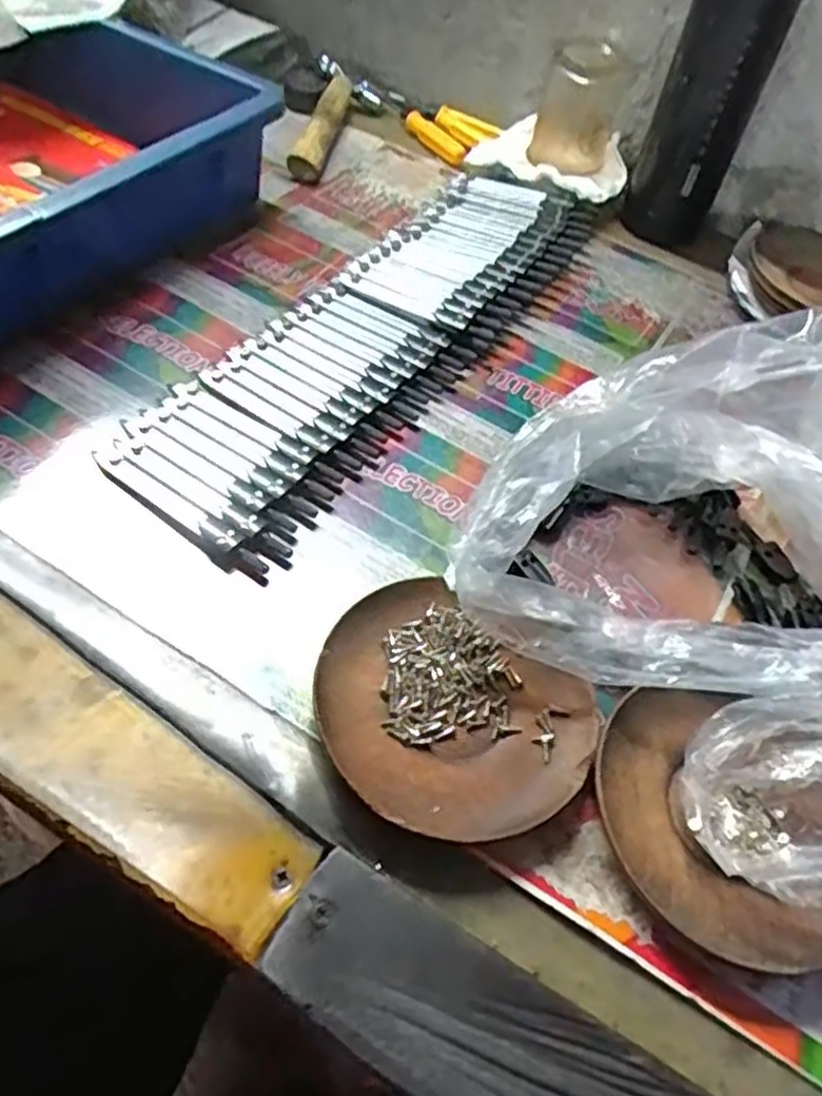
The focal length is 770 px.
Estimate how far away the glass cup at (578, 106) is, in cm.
56.9
